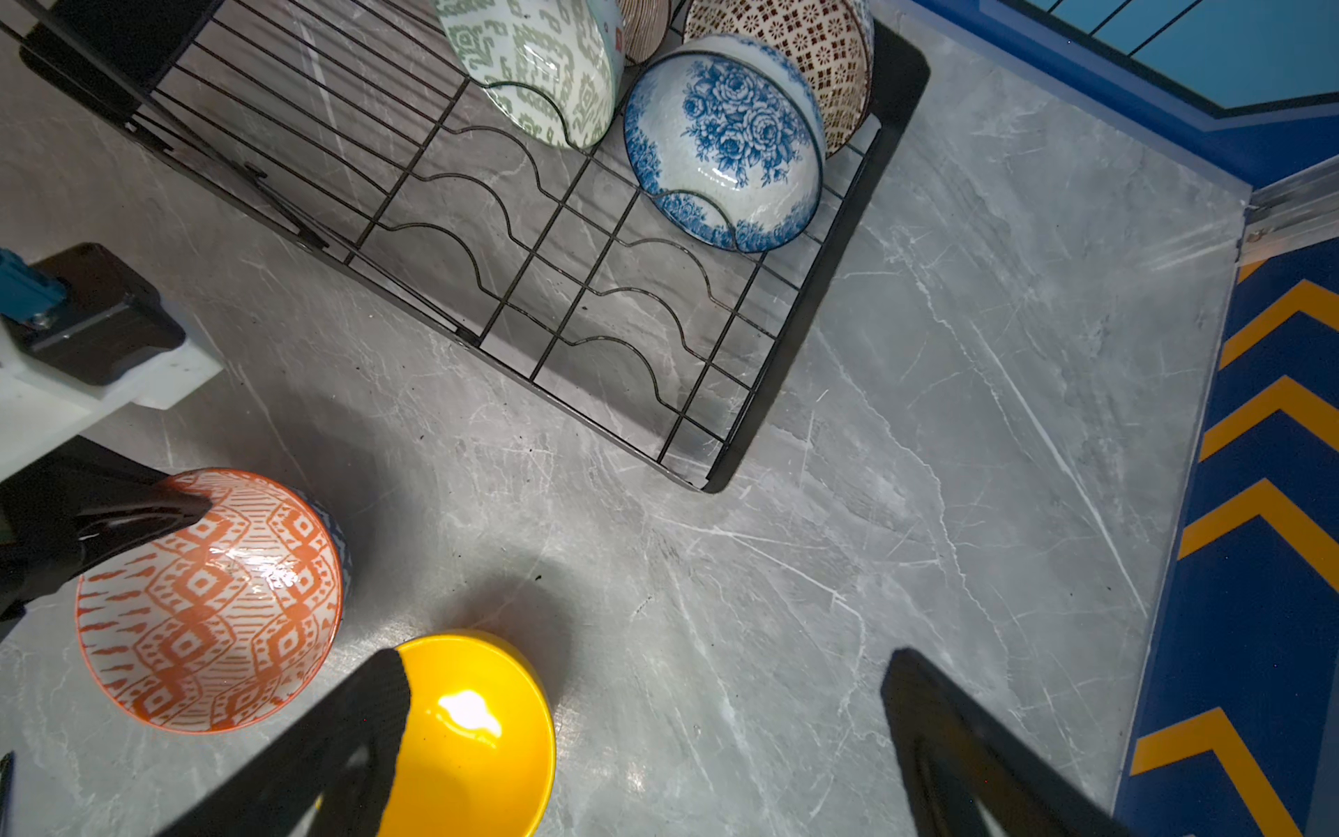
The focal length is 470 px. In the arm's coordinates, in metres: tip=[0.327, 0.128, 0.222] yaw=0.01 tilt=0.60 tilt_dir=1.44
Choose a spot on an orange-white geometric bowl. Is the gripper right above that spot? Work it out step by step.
Orange-white geometric bowl: at (210, 602)
Going straight down, the gripper lands at: (617, 534)
Error right in the picture ≈ -0.219 m
Error up in the picture ≈ -0.027 m
Picture right, in the arm's axes = (cos(yaw), sin(yaw)) = (cos(0.01), sin(0.01)) = (1.000, 0.010)
Picture up, in the arm's axes = (-sin(yaw), cos(yaw)) = (-0.010, 1.000)
Move = error right * picture right + error up * picture up = -0.219 * (1.000, 0.010) + (-0.027) * (-0.010, 1.000) = (-0.219, -0.029) m
New position = tip + move = (0.327, 0.128) + (-0.219, -0.029) = (0.108, 0.099) m
Distance to move = sqrt((-0.219)^2 + (-0.029)^2) = 0.221 m
Lined up (within 0.02 m)? 0.221 >= 0.02, so no
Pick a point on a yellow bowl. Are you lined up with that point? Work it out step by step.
Yellow bowl: at (471, 731)
Going straight down, the gripper lands at: (617, 534)
Error right in the picture ≈ -0.083 m
Error up in the picture ≈ -0.100 m
Picture right, in the arm's axes = (cos(yaw), sin(yaw)) = (cos(0.01), sin(0.01)) = (1.000, 0.010)
Picture up, in the arm's axes = (-sin(yaw), cos(yaw)) = (-0.010, 1.000)
Move = error right * picture right + error up * picture up = -0.083 * (1.000, 0.010) + (-0.100) * (-0.010, 1.000) = (-0.082, -0.101) m
New position = tip + move = (0.327, 0.128) + (-0.082, -0.101) = (0.245, 0.027) m
Distance to move = sqrt((-0.082)^2 + (-0.101)^2) = 0.130 m
Lined up (within 0.02 m)? 0.130 >= 0.02, so no
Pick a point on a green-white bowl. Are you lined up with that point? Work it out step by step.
Green-white bowl: at (535, 65)
Going straight down, the gripper lands at: (617, 534)
Error right in the picture ≈ -0.054 m
Error up in the picture ≈ 0.283 m
Picture right, in the arm's axes = (cos(yaw), sin(yaw)) = (cos(0.01), sin(0.01)) = (1.000, 0.010)
Picture up, in the arm's axes = (-sin(yaw), cos(yaw)) = (-0.010, 1.000)
Move = error right * picture right + error up * picture up = -0.054 * (1.000, 0.010) + 0.283 * (-0.010, 1.000) = (-0.057, 0.282) m
New position = tip + move = (0.327, 0.128) + (-0.057, 0.282) = (0.270, 0.410) m
Distance to move = sqrt((-0.057)^2 + 0.282^2) = 0.288 m
Lined up (within 0.02 m)? 0.288 >= 0.02, so no
